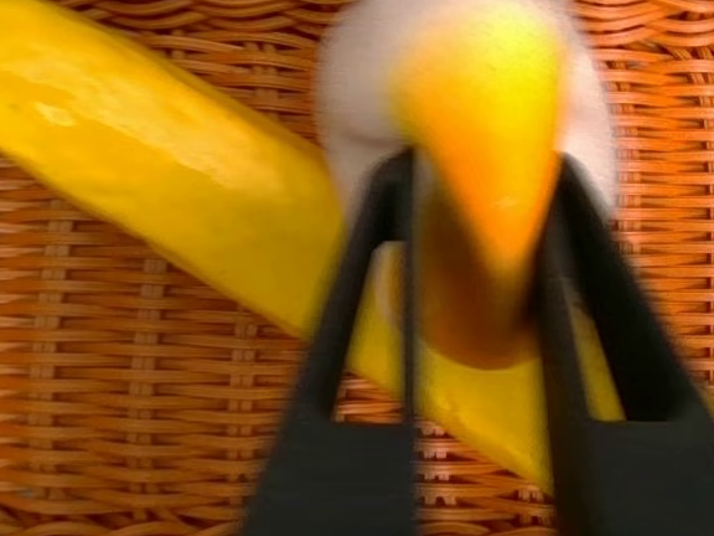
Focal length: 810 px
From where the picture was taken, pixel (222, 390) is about 20.3 centimetres away.
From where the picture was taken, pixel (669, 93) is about 20.1 centimetres away.
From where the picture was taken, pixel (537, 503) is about 20.0 centimetres away.
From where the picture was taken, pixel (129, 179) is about 16.6 centimetres away.
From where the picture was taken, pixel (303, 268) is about 16.6 centimetres away.
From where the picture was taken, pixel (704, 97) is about 20.1 centimetres away.
